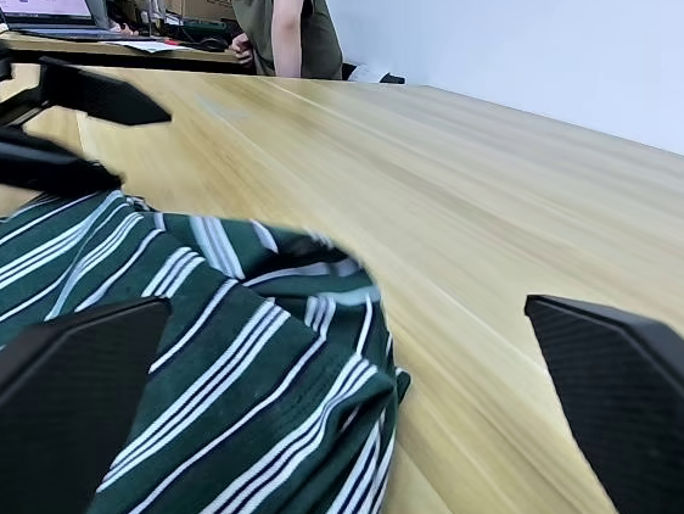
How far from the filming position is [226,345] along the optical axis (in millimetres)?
153

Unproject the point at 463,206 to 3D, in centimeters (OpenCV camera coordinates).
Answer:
(11.1, -4.6, 33.6)

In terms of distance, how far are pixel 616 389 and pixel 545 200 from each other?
354mm

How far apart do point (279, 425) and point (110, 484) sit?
0.173 feet

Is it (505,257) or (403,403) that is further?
(505,257)

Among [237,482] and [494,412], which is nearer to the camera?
[237,482]

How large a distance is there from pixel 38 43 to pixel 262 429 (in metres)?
1.283

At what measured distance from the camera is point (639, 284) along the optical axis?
0.812ft

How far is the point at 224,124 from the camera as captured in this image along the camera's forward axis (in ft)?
1.602

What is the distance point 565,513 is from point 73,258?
0.768 feet

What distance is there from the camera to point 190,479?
0.115 metres

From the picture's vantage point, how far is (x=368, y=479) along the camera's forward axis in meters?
0.120

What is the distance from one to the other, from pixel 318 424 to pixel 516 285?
161 millimetres

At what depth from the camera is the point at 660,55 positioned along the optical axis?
1.898ft

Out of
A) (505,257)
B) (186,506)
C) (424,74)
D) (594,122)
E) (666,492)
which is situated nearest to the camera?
(666,492)

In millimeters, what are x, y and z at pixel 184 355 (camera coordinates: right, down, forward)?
(-63, 39, 148)

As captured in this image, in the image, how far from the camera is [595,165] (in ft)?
1.639

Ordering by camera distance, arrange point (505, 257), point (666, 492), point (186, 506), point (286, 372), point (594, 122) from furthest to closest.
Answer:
point (594, 122) > point (505, 257) > point (286, 372) > point (186, 506) > point (666, 492)

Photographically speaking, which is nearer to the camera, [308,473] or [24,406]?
[24,406]

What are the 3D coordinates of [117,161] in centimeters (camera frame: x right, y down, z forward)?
(-20.3, -8.6, 34.4)

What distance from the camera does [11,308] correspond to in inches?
6.50

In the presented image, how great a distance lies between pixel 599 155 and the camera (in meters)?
0.549

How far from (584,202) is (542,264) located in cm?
17.1
